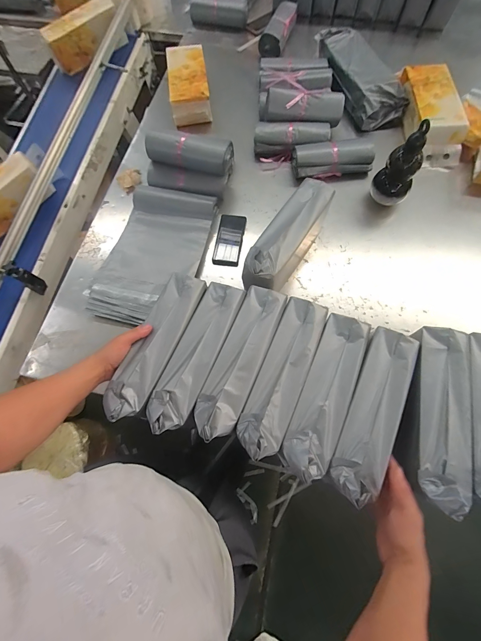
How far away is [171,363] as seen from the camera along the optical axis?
57.0 cm

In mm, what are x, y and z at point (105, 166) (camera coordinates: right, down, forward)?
(-558, -637, 1173)

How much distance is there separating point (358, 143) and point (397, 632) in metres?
1.05

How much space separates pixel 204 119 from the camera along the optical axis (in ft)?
3.20

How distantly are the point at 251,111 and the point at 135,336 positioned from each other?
1.16 metres

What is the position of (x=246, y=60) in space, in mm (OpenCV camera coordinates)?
(26, -1086, 1183)

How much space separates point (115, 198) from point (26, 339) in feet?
1.87

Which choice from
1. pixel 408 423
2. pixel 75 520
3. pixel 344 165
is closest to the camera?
pixel 75 520

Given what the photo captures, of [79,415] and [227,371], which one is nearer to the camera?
[227,371]

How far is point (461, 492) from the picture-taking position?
46.3cm

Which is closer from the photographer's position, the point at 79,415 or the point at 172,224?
the point at 172,224

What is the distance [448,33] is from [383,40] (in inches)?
10.35

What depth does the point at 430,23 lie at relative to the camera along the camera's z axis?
45.28 inches

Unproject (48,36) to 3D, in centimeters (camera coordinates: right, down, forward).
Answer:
(-75.0, -110.9, 110.7)

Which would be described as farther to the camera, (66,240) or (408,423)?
(66,240)

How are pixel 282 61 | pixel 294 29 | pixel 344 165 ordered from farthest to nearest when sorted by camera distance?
1. pixel 294 29
2. pixel 282 61
3. pixel 344 165

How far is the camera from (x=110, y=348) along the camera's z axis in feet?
1.88

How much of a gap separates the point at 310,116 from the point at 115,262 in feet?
2.46

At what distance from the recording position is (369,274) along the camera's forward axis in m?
0.77

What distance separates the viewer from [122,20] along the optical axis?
1118 mm

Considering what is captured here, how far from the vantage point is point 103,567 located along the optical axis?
0.22 meters

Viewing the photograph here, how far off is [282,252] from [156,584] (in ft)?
1.93

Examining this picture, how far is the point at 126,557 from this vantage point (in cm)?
24.0
